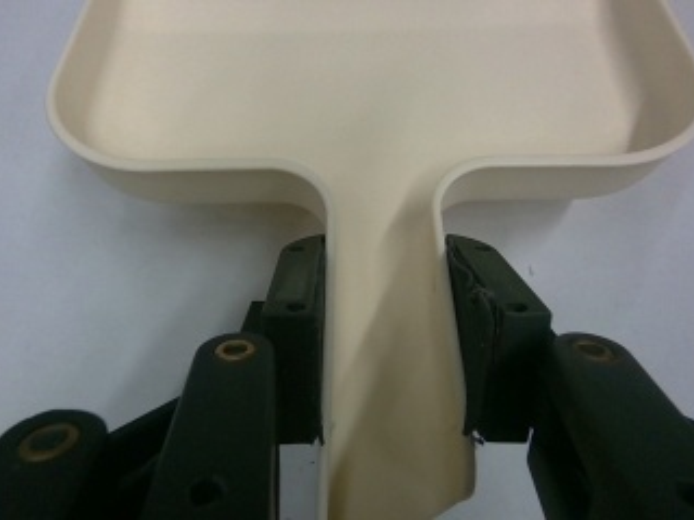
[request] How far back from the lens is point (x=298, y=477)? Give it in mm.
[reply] roughly 121 millimeters
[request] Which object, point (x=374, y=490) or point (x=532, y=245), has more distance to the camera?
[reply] point (x=532, y=245)
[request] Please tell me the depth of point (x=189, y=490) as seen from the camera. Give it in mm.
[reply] roughly 46 millimeters
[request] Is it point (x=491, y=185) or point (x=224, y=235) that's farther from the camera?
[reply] point (x=224, y=235)
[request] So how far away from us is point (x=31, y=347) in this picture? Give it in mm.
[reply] roughly 148 millimeters
